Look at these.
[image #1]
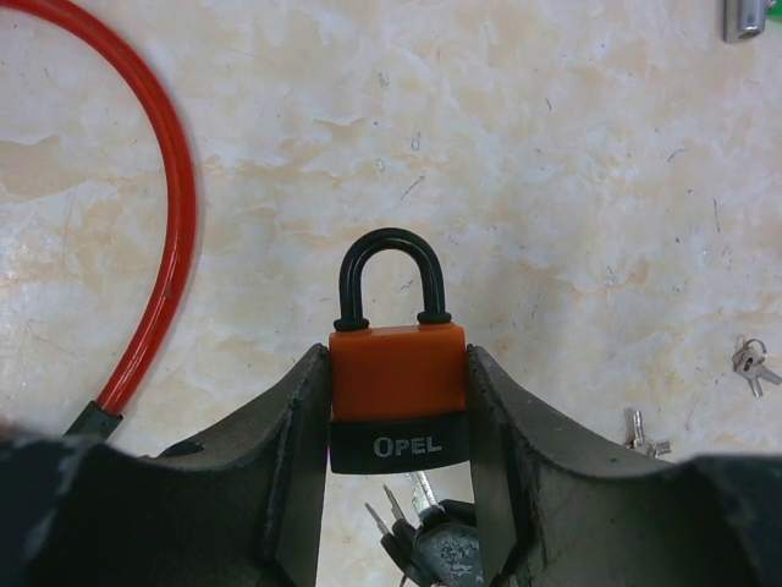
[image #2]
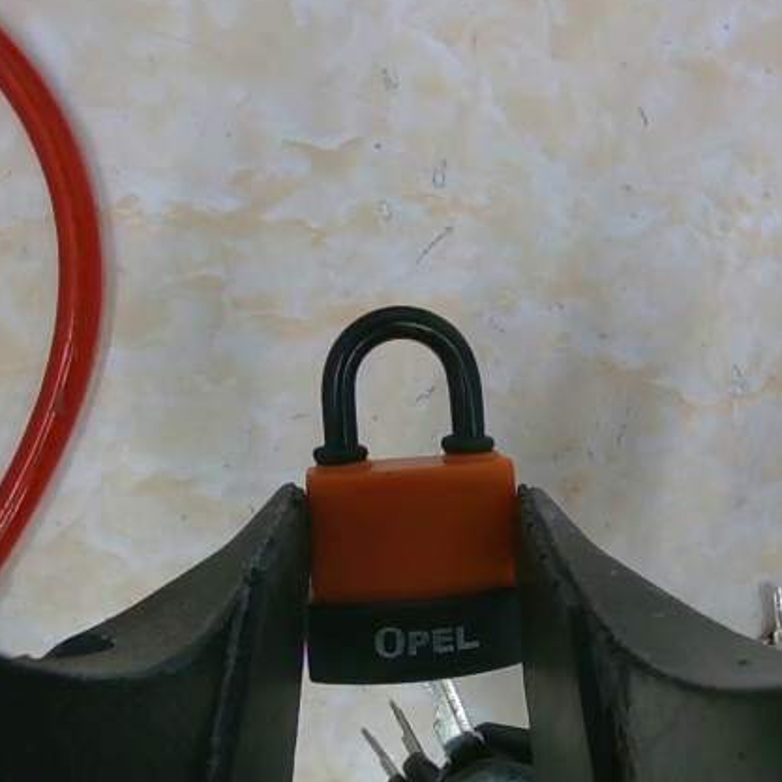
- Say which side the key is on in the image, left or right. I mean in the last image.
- right
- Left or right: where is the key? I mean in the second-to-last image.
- right
